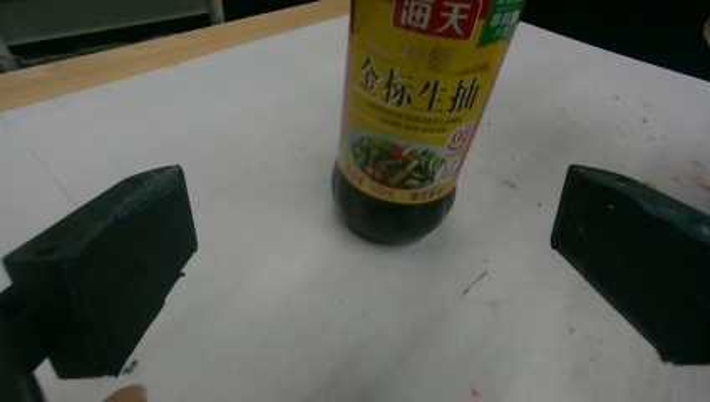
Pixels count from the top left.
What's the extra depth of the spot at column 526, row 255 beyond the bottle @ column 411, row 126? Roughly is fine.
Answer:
60 mm
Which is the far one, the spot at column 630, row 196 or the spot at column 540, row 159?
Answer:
the spot at column 540, row 159
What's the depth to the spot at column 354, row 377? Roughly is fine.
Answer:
142 mm
